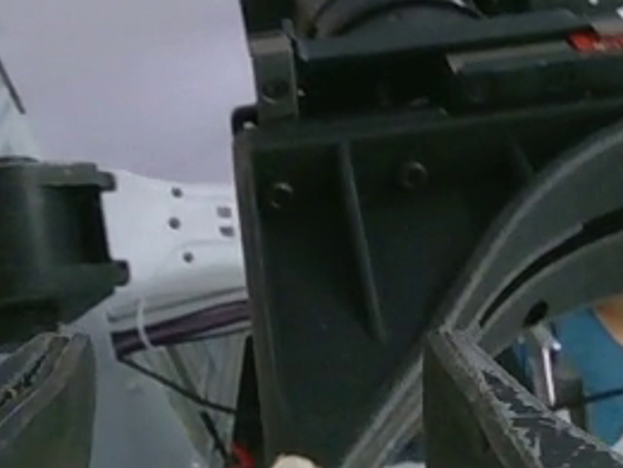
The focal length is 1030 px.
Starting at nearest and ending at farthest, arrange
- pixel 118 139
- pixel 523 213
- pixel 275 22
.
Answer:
1. pixel 523 213
2. pixel 275 22
3. pixel 118 139

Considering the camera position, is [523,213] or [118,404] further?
[118,404]

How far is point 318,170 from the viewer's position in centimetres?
22.5

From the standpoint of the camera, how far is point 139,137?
82.7cm

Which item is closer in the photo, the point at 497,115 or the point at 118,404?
the point at 497,115

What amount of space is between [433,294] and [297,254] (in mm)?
30

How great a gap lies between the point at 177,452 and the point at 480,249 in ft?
2.603

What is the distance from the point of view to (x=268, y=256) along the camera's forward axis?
0.217 meters

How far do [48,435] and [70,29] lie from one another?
0.688 meters

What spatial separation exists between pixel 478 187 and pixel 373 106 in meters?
0.032

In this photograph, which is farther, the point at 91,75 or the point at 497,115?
the point at 91,75

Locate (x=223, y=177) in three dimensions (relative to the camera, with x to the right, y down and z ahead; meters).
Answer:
(-0.073, -0.047, 0.845)

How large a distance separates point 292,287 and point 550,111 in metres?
0.071

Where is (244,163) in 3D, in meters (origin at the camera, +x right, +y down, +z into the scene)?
(-0.015, -0.016, 0.224)

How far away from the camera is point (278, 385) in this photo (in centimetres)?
19.2

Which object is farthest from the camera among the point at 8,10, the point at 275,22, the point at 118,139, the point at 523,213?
the point at 118,139

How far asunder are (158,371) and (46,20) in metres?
0.352

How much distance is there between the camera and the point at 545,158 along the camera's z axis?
230 millimetres

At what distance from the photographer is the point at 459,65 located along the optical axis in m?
0.229

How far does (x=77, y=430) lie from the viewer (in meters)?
0.135

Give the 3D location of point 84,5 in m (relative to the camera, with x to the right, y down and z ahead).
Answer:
(-0.168, -0.169, 0.752)

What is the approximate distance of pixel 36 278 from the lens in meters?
0.470

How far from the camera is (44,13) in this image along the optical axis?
0.755 m
